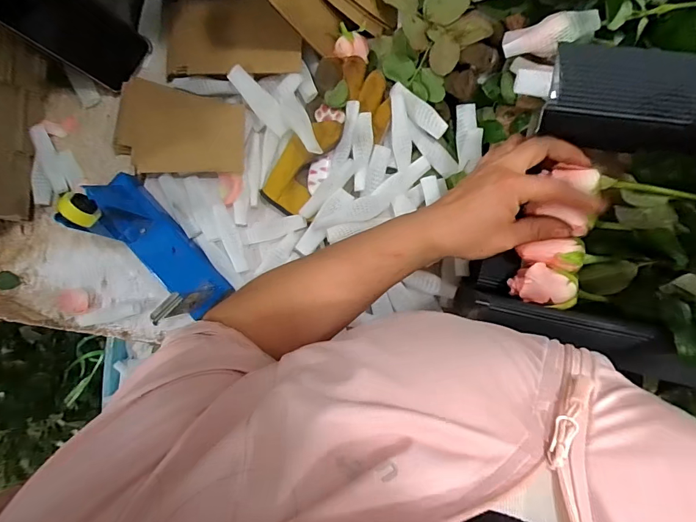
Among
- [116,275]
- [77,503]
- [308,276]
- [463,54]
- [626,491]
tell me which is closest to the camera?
[77,503]

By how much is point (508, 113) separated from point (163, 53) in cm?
44.2

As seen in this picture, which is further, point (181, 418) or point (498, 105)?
point (498, 105)

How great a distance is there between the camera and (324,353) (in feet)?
0.754

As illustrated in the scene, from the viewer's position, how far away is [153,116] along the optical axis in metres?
0.522

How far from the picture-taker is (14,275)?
0.567 m

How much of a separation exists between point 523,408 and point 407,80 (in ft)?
1.312

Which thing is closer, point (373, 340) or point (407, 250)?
point (373, 340)

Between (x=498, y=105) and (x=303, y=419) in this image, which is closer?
(x=303, y=419)

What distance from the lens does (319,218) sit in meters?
0.476

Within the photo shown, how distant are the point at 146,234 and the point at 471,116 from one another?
0.422 meters

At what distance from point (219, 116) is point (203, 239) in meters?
0.157

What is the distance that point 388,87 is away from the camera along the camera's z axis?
480 mm

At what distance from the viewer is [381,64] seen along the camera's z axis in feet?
1.601

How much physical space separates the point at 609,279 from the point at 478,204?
129 mm

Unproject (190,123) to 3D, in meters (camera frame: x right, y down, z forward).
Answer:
(-0.203, -0.176, 0.518)

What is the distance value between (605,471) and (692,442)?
0.053m

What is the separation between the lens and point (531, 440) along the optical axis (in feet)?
0.577

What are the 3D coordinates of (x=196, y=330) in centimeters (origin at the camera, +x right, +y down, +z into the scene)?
(-11.2, 5.2, 29.5)

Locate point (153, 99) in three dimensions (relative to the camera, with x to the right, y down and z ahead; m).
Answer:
(-0.252, -0.209, 0.522)

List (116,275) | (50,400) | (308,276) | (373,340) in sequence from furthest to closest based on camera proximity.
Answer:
1. (50,400)
2. (116,275)
3. (308,276)
4. (373,340)

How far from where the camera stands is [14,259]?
578 mm

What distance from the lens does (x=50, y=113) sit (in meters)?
0.547
